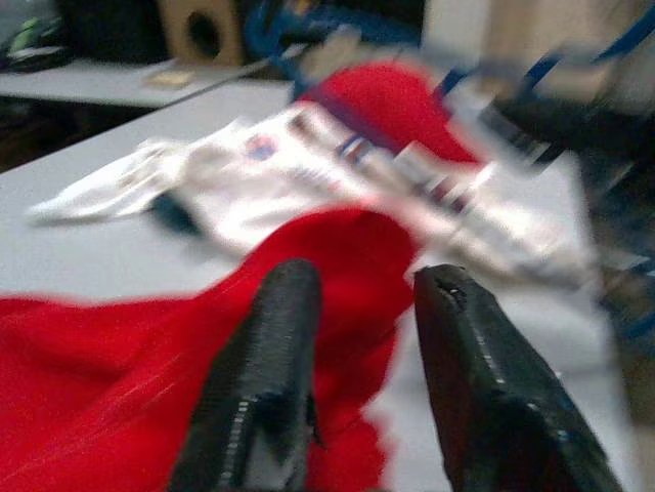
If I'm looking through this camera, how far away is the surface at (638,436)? It's roughly 22.6 cm from the lens.
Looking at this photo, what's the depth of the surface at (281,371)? About 6.1 cm from the camera.
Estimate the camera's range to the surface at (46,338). The camera is 24.7 cm from the surface at (46,338).
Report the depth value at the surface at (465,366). It's about 6.6 cm away.
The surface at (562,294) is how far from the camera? Depth: 31.5 cm.
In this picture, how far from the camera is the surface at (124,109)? About 82.8 cm from the camera.
